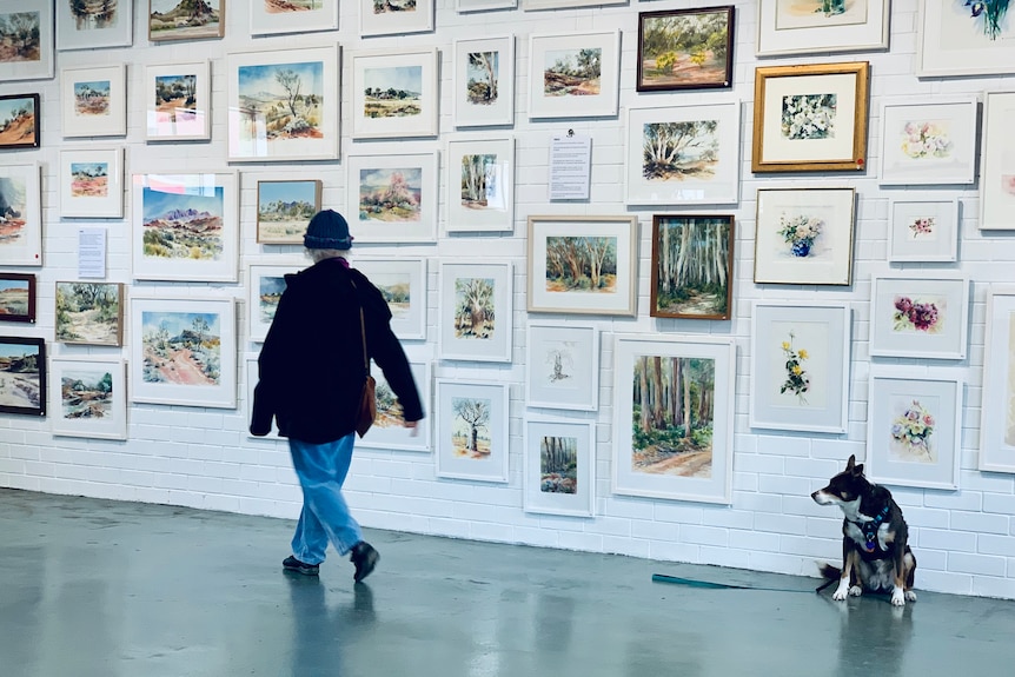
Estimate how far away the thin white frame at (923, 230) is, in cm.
532.0
